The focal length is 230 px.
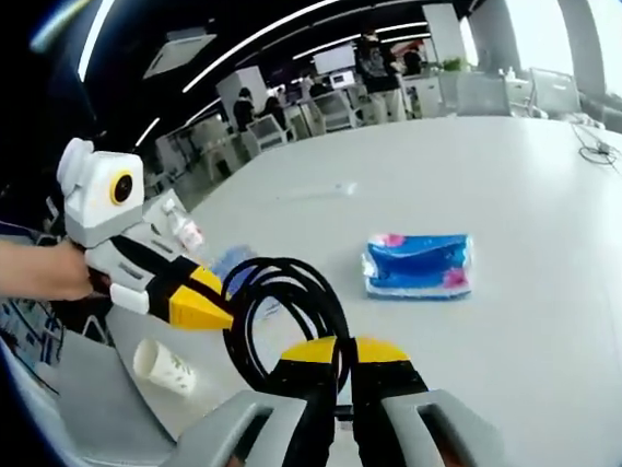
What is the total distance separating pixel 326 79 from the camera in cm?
294.7

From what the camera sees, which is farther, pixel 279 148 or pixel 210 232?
pixel 279 148

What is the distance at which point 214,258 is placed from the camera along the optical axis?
50.8cm

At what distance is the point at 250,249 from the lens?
43.6 centimetres

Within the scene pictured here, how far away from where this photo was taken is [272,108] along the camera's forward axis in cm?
304.0

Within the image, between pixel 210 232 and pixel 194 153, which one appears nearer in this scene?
pixel 210 232

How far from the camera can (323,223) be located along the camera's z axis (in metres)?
0.450

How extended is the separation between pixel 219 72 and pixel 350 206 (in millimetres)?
5268

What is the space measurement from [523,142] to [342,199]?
57.0 centimetres

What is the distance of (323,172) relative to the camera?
26.28 inches

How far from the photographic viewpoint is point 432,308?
0.227 meters

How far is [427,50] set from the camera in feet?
10.305

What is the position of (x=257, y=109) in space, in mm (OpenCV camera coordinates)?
(-906, -1952, 3253)

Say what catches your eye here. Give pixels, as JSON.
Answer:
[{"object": "coiled cable", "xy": [277, 313]}]

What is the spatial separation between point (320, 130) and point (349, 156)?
3138mm

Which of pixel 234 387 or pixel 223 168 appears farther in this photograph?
pixel 223 168

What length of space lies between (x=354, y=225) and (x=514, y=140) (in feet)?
1.878

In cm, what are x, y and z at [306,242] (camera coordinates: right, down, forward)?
(-0.8, 1.6, 42.2)
